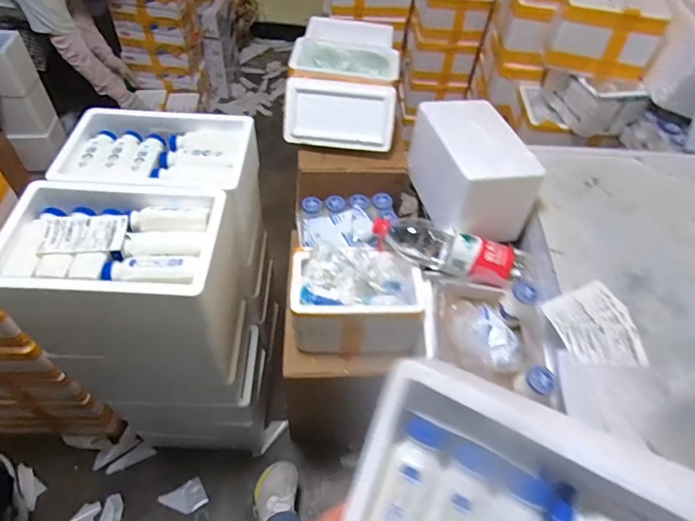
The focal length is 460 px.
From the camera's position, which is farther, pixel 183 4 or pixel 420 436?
pixel 183 4

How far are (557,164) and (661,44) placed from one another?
51.7cm

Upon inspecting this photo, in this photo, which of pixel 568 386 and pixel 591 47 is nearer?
pixel 568 386

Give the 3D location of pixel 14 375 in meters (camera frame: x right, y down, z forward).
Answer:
(-0.760, 0.263, 1.055)

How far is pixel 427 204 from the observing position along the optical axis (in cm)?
103.0

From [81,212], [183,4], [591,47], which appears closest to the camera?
[81,212]

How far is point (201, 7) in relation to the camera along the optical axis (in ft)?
6.581

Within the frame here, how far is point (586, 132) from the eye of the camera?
1316 millimetres

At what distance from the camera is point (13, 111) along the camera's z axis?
1.561 meters

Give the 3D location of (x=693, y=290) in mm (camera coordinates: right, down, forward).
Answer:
(627, 55, 841)

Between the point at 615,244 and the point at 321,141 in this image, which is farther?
the point at 321,141

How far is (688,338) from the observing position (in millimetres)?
760

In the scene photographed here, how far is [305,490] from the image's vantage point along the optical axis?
4.600 ft

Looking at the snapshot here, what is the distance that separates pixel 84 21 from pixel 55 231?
1.428 meters

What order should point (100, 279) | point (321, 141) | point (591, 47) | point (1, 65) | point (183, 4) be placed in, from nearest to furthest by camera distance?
point (100, 279) < point (321, 141) < point (591, 47) < point (1, 65) < point (183, 4)

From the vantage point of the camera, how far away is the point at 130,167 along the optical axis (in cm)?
86.8

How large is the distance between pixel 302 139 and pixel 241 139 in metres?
0.207

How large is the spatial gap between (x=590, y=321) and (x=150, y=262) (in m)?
0.743

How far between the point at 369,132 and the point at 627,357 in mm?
686

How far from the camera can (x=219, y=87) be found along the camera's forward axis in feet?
7.546

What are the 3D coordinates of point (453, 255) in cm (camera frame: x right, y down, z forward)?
(20.4, -1.0, 89.4)

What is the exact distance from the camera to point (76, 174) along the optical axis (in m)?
0.835

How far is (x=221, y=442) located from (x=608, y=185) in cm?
118.6
